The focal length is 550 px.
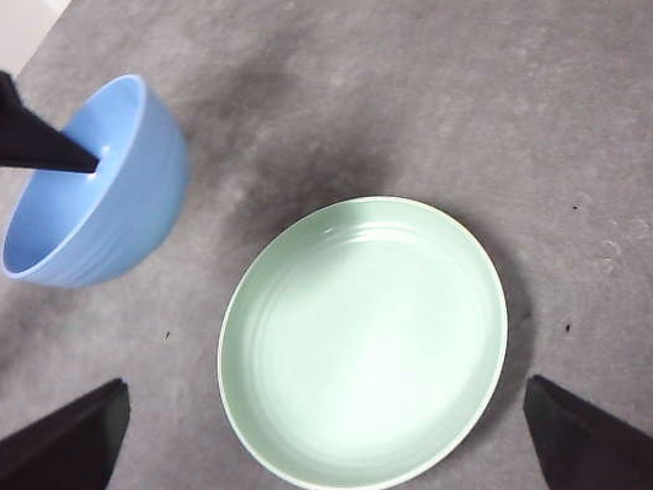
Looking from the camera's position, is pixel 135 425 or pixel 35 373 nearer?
pixel 135 425

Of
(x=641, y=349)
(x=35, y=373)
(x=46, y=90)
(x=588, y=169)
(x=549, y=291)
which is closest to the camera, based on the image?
(x=641, y=349)

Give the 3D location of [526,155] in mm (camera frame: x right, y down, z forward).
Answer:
(141, -63, 392)

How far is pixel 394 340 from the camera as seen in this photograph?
0.36m

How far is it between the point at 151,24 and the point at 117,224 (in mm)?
490

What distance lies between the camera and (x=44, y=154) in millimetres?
359

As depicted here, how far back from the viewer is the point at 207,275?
1.519ft

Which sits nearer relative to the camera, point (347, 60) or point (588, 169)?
point (588, 169)

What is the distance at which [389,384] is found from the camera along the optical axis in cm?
35.2

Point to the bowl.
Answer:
(103, 190)

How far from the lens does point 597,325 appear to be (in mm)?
322

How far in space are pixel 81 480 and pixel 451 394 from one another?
0.27 m

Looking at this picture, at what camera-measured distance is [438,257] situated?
1.226 ft

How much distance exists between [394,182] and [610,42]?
0.600ft

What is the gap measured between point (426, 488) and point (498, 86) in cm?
29.4

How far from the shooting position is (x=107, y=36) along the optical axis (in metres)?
0.72

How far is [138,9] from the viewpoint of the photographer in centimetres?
72.3

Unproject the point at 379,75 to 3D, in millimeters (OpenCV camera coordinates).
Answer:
(46, -147, 489)

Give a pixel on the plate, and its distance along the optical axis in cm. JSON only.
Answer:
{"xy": [362, 344], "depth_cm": 37.1}
